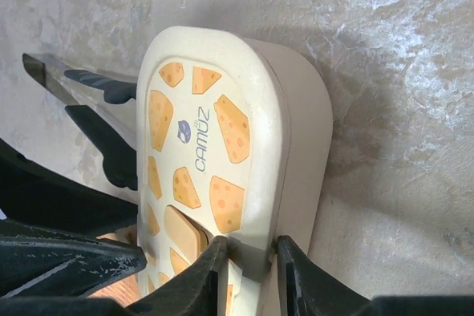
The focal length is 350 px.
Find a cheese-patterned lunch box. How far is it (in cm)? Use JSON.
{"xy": [233, 115], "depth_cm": 12.8}
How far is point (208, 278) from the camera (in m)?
0.096
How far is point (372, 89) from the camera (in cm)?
15.1
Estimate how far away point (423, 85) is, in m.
0.138
